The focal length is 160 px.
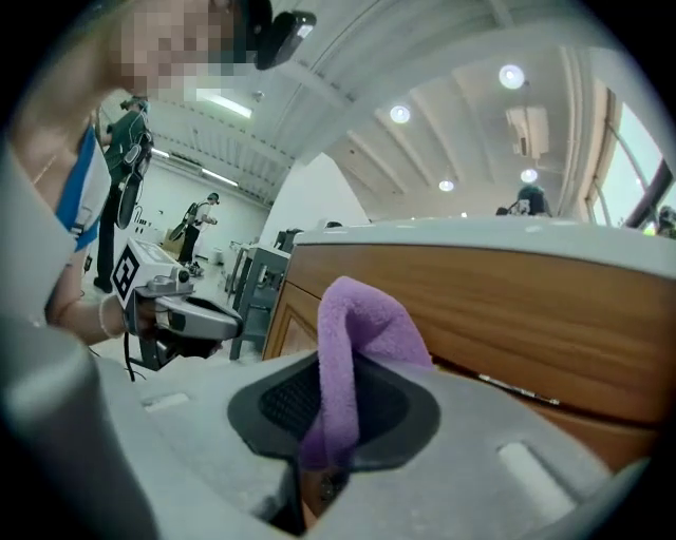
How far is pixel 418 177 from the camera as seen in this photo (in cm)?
568.4

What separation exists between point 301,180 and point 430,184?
5.716 m

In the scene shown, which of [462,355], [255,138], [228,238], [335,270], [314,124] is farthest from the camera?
[228,238]

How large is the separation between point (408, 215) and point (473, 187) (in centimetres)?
293.1

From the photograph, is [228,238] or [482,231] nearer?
[482,231]

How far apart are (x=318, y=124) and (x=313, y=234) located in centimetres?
290.6

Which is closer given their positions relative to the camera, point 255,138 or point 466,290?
point 466,290

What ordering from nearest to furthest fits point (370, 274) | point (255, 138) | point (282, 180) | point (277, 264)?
point (370, 274)
point (277, 264)
point (255, 138)
point (282, 180)

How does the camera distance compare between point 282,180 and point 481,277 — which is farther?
point 282,180

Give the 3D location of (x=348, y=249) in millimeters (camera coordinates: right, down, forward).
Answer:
(9, -25, 186)

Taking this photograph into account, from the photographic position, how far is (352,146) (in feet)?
16.667

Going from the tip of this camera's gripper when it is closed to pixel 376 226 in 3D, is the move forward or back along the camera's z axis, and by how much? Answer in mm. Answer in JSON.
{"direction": "forward", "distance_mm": 56}

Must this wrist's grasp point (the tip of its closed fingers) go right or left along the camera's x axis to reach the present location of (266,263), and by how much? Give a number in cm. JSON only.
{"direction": "left", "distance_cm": 46.3}

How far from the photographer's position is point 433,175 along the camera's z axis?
5.419 metres

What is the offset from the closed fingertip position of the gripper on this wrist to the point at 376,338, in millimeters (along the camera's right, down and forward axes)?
(29, -11, -13)

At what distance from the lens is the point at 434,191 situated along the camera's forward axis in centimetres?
571.7

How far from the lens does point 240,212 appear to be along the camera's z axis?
15.381 feet

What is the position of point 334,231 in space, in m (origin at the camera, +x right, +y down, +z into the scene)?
(-0.009, -0.055, 0.220)

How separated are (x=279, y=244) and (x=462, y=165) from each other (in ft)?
21.724

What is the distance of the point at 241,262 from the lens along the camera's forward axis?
2452 millimetres

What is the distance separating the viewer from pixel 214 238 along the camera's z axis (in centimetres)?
435.0

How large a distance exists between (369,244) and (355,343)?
0.102m

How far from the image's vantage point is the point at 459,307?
0.084 meters

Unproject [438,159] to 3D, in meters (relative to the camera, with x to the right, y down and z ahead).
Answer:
(3.570, -4.036, 4.571)

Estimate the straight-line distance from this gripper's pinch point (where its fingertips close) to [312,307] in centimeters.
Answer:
10.9

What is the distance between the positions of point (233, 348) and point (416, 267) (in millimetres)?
1194

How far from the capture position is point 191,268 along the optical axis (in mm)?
2265
